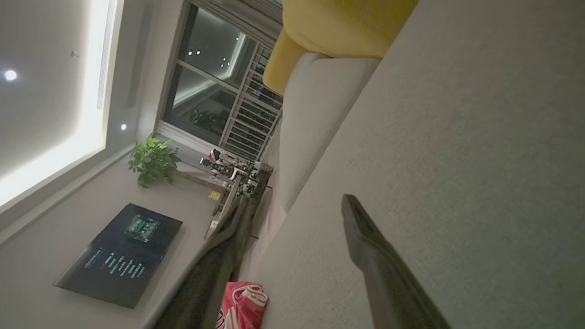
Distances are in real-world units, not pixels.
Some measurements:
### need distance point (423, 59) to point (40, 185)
3.57 m

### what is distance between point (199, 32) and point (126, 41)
1.13 m

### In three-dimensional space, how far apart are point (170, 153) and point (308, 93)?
3.06 m

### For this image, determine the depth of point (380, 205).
0.25 m

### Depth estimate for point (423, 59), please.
0.28 m

